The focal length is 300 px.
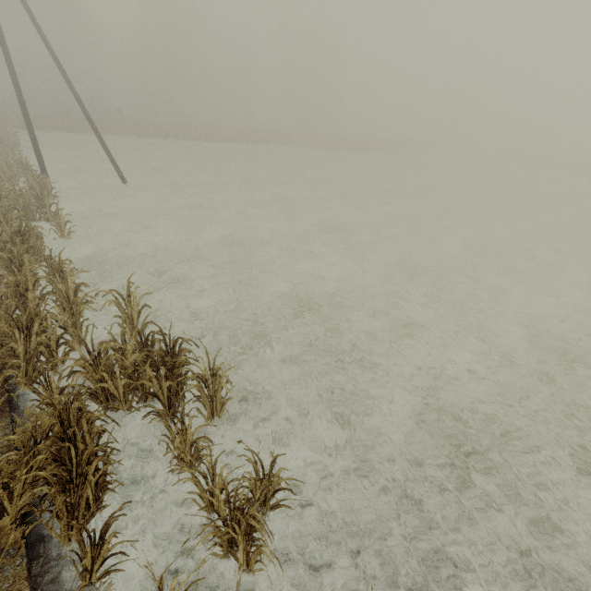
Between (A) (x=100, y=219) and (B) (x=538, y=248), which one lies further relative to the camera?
(B) (x=538, y=248)

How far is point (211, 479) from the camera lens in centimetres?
378

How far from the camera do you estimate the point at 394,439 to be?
5.77 m

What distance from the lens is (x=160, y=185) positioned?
2034 centimetres

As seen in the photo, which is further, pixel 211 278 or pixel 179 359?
pixel 211 278

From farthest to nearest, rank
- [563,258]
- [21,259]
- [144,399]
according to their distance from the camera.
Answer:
[563,258] → [21,259] → [144,399]

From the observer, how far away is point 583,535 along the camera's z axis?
4.67m

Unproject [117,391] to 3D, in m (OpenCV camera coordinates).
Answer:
(-3.11, 1.69, 5.17)

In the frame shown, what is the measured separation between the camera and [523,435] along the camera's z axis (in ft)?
20.1

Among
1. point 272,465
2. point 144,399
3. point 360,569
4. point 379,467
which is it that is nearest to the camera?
point 272,465

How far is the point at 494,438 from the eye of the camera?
6.00 meters

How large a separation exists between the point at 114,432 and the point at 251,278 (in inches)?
251

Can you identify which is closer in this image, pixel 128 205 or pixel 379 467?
pixel 379 467

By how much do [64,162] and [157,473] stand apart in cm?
2866

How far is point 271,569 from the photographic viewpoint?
395 centimetres

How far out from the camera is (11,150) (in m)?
18.6

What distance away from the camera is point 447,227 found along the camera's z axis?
59.7ft

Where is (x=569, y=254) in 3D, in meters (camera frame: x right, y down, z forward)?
(14.87, -2.23, 16.05)
